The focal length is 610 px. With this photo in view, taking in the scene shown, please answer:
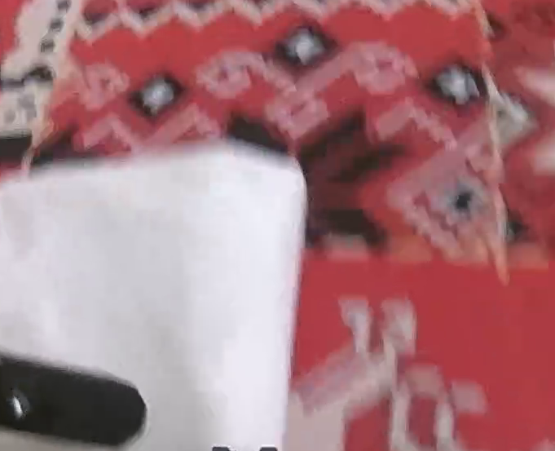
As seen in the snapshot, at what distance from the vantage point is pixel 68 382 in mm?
139

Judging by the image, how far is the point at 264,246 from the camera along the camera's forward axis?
19.9 cm

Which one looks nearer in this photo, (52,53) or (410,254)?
(410,254)

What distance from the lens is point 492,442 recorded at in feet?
0.622

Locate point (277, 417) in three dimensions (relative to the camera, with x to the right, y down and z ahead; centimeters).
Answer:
(0.0, 6.0, 18.4)

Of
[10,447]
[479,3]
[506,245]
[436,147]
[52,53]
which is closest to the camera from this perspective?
[10,447]

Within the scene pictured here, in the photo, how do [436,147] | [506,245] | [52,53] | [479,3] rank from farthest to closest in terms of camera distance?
[52,53]
[479,3]
[436,147]
[506,245]

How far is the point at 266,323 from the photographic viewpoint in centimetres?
19.1

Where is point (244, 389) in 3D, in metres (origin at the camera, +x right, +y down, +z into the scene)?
(-0.010, 0.050, 0.181)

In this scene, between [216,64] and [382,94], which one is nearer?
[382,94]

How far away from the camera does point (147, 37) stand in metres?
0.312

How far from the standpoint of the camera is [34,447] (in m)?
0.184

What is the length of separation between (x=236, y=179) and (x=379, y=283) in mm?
67

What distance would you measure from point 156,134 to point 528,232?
170 millimetres

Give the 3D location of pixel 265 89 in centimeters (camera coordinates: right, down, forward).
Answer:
(-0.5, -6.4, 27.7)

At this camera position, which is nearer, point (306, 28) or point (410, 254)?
point (410, 254)

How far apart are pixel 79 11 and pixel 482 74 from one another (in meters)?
0.233

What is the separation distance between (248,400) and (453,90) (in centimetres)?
16.1

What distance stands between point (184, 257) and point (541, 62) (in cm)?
18.2

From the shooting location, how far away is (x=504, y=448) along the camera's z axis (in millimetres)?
188

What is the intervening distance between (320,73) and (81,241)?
13.5cm

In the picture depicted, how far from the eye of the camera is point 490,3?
27.2cm

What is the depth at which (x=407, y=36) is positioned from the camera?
273mm
